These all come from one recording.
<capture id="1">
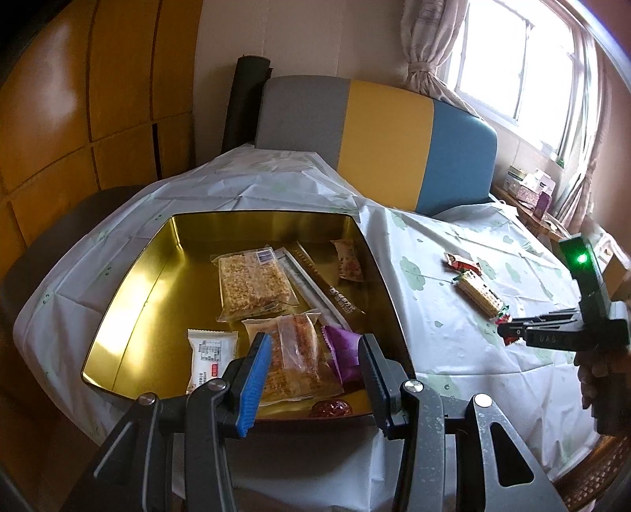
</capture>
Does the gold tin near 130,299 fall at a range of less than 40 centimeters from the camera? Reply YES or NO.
YES.
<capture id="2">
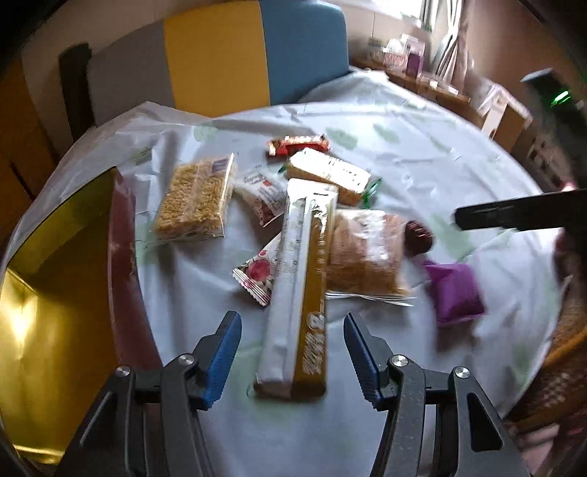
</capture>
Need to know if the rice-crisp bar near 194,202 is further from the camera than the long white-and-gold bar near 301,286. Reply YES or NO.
YES.
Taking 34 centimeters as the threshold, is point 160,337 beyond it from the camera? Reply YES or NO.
NO.
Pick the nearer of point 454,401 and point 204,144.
Closer: point 454,401
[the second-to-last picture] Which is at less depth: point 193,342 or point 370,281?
Looks like point 193,342.
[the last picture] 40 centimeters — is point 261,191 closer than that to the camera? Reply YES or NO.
YES.
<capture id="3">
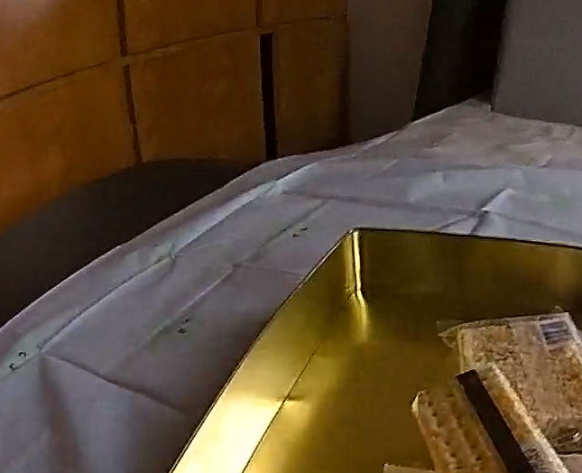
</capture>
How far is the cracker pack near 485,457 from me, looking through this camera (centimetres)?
I'd estimate 21.0 centimeters.
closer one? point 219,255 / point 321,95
Closer: point 219,255
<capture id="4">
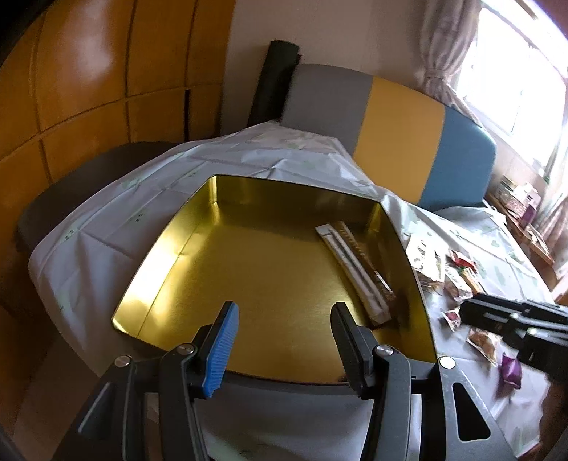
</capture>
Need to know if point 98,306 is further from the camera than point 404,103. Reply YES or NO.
NO.
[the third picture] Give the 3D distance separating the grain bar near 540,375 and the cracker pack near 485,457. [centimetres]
Approximately 8.0 centimeters.
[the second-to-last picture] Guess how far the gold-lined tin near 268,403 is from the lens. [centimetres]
Roughly 29.7 centimeters.
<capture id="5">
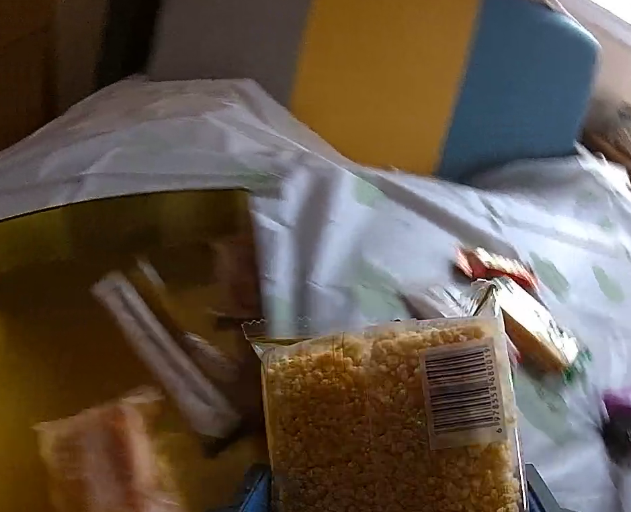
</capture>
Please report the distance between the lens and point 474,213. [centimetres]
Around 44.4 centimeters.
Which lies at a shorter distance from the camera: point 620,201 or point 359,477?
Point 359,477 sits closer.
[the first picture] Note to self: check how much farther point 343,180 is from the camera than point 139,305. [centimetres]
My estimate is 68.5 centimeters.
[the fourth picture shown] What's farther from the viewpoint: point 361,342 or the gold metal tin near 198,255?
I'd go with the gold metal tin near 198,255.
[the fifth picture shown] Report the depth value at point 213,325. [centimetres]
25.5 centimeters.
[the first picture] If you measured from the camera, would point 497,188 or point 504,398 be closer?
Point 504,398.
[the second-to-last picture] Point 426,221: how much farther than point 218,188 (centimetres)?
8.4 centimeters farther.
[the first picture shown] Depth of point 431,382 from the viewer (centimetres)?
I'd estimate 20.8 centimeters.
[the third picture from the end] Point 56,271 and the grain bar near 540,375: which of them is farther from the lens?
Looks like point 56,271.
